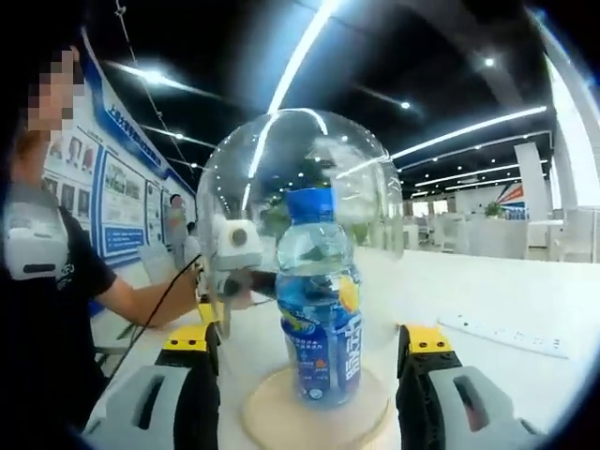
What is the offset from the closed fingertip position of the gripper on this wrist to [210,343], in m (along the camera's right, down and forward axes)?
(-0.059, 0.001, -0.049)

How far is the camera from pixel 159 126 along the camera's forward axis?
7.163 feet

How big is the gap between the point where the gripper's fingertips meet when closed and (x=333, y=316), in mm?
14

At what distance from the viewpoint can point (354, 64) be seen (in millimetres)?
1652

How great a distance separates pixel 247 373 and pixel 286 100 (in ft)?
9.66

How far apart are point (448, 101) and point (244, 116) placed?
3.14 metres

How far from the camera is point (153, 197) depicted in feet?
7.85

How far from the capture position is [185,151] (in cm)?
319.9

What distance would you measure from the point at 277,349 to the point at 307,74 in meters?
2.62

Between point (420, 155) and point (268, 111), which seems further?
point (420, 155)

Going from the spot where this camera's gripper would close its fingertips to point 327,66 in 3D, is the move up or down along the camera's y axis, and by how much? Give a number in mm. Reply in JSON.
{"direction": "up", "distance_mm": 1972}

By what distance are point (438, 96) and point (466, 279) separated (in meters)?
2.87

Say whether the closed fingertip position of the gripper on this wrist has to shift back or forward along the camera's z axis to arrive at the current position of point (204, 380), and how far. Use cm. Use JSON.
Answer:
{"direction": "back", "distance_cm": 7.5}

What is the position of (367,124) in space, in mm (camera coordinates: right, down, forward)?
(1039, -1798, 2903)

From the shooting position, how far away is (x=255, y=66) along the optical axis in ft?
5.37

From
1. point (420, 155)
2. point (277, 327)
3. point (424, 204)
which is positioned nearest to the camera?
point (277, 327)

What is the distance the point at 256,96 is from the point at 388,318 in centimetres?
280.5

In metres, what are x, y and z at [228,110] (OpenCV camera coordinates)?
(-1.142, -1.768, 2.365)

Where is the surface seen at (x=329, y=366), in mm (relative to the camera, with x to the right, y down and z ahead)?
(20, 113, 136)

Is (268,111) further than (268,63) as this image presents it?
Yes

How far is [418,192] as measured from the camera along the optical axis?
4612 mm

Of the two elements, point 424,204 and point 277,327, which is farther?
point 424,204

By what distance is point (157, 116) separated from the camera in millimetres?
1962

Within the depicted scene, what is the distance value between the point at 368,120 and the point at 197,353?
11.415 feet

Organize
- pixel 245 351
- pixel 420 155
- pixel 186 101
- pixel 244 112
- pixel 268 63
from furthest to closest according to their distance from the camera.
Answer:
pixel 420 155 → pixel 244 112 → pixel 186 101 → pixel 268 63 → pixel 245 351

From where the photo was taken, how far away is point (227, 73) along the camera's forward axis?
166.4 cm

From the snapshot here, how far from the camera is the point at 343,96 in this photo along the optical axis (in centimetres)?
226.8
